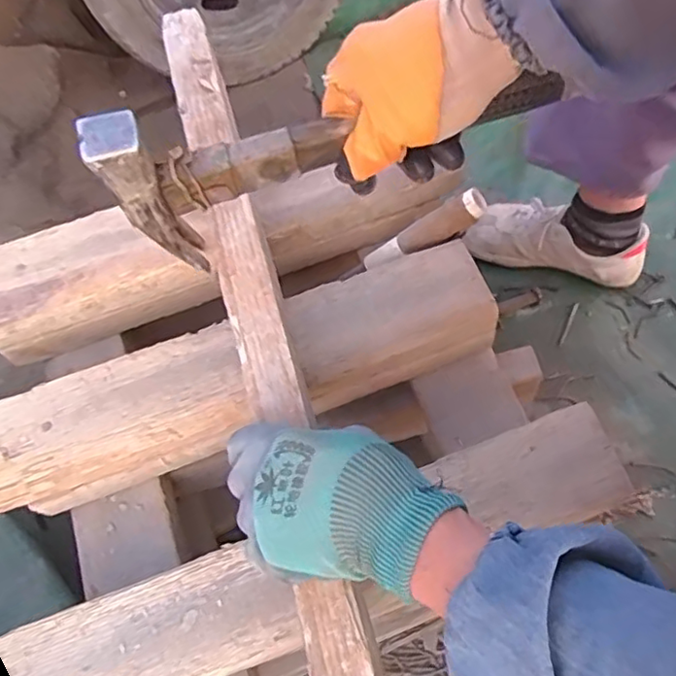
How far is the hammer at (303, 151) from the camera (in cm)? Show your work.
Opposite edges: (75, 133), (561, 89)
Physical span across the view: about 31.9 cm
Span in the image = sqrt((561 - 75)^2 + (133 - 89)^2) = 488 px
Focal length: about 620 px
Depth = focal length * physical span / span in the image = 620 * 31.9 / 488 = 40.5 cm
